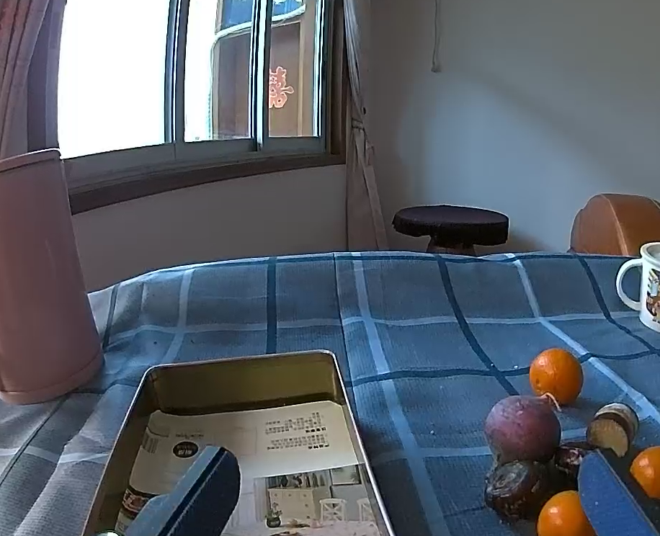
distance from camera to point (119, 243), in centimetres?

127.4 centimetres

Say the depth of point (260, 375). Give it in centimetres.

33.5 centimetres

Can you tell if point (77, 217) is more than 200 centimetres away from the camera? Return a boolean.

false

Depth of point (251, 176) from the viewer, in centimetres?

184.7 centimetres

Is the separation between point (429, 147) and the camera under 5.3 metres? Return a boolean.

true

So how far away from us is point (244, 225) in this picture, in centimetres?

184.9 centimetres

